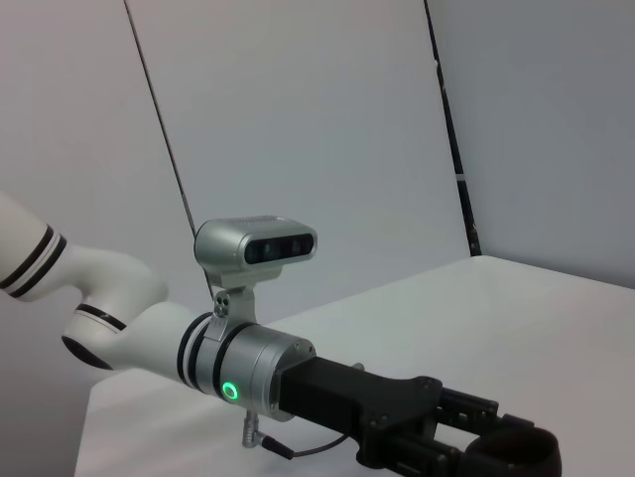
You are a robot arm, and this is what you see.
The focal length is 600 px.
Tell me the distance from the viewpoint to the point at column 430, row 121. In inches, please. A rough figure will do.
35
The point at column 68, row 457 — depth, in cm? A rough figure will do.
76
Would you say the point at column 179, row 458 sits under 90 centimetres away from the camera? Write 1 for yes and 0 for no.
1
